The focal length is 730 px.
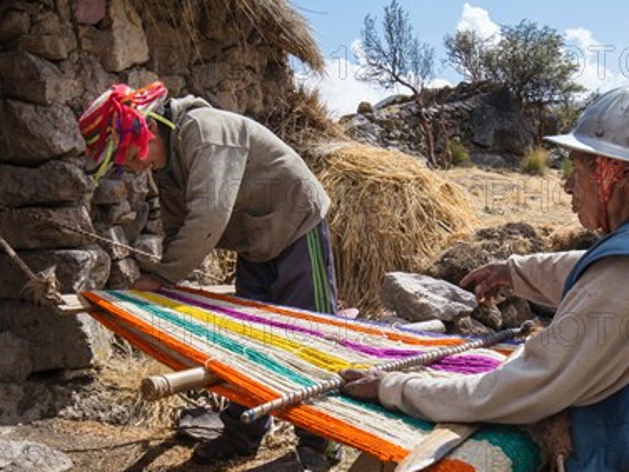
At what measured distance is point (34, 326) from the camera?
11.1ft

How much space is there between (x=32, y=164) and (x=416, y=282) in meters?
2.07

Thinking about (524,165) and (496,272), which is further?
(524,165)

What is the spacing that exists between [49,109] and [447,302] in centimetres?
221

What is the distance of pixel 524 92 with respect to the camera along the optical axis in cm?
1641

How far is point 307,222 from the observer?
2.79 metres

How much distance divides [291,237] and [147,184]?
1.54 m

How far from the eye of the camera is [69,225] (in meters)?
3.31

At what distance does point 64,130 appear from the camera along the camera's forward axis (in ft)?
10.7

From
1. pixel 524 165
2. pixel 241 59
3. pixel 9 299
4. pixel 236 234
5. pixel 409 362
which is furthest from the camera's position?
pixel 524 165

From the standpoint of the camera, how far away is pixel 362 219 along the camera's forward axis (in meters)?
5.42

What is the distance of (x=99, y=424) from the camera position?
333 cm

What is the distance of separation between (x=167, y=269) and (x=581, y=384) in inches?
66.3

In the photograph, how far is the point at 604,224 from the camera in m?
1.56

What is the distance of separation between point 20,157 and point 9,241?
39cm

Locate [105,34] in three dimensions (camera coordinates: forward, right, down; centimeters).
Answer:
(363, -104, -100)

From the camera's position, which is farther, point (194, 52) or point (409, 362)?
point (194, 52)

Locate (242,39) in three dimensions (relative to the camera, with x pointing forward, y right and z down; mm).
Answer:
(4875, -479, -1313)

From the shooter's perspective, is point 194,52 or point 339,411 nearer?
point 339,411

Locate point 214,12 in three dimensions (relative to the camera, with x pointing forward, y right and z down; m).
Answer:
(4.52, -0.62, -1.38)

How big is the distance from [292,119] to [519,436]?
4.51m

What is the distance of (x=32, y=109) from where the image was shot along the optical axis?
320 cm

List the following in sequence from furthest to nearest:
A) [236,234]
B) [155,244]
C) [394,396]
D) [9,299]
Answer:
1. [155,244]
2. [9,299]
3. [236,234]
4. [394,396]
